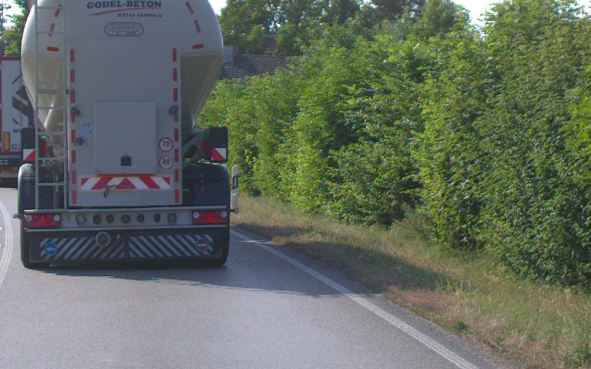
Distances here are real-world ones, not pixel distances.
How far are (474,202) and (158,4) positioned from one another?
5989 millimetres

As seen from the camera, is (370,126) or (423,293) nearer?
(423,293)

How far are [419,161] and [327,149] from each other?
17.1ft

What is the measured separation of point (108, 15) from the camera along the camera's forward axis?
22206 millimetres

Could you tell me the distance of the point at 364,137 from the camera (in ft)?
116

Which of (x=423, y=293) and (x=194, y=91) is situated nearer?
(x=423, y=293)

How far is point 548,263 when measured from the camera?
2113 centimetres

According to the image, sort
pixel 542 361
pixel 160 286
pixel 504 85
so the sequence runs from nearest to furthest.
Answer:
pixel 542 361 → pixel 160 286 → pixel 504 85

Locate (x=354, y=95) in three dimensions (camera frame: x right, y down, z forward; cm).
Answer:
(111, -167, 3560)

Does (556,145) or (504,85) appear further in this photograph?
(504,85)

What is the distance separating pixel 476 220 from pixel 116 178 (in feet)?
20.0

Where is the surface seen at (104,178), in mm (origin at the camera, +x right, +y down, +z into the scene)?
(-2236, -65, 22044)

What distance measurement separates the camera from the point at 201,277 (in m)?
21.6

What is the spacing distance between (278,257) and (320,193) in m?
14.4

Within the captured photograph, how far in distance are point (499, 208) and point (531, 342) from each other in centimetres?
1118

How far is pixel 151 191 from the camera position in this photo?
863 inches

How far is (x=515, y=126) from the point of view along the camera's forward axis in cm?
2284

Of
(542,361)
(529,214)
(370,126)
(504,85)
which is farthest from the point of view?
(370,126)

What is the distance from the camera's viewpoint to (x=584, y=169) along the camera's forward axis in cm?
1965

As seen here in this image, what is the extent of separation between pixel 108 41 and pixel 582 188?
230 inches

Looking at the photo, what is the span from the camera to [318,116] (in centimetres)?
4180

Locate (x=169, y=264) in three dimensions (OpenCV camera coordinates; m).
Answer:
(-1.55, 0.98, 23.39)

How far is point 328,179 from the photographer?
36.5m
